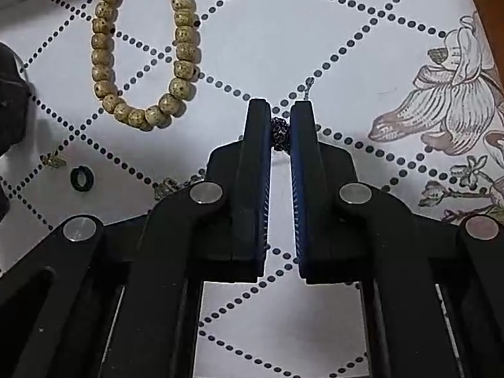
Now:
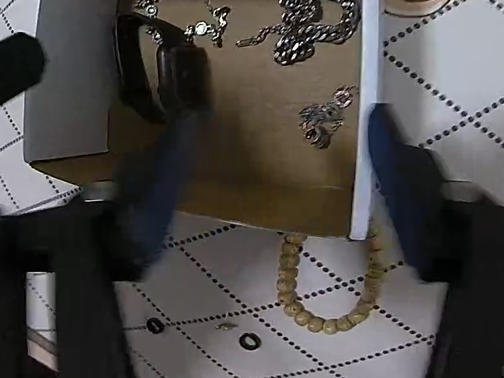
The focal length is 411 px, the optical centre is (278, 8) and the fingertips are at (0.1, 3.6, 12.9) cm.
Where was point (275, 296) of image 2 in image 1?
[97, 101]
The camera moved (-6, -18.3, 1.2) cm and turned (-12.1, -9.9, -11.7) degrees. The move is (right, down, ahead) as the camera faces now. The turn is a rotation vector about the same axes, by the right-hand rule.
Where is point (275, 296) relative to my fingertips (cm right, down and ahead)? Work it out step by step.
In image 1: (97, 101)
Lens distortion: too large to triangulate
Depth by eye ~ 20.0 cm
Right of the camera ~ -0.2 cm
Down from the camera ~ 17.2 cm
Offset = (right, down, depth) - fingertips = (-0.2, 17.2, 20.0) - (0.1, 3.6, 12.9) = (-0.3, 13.6, 7.1) cm
Would the fingertips close on that exact spot? no
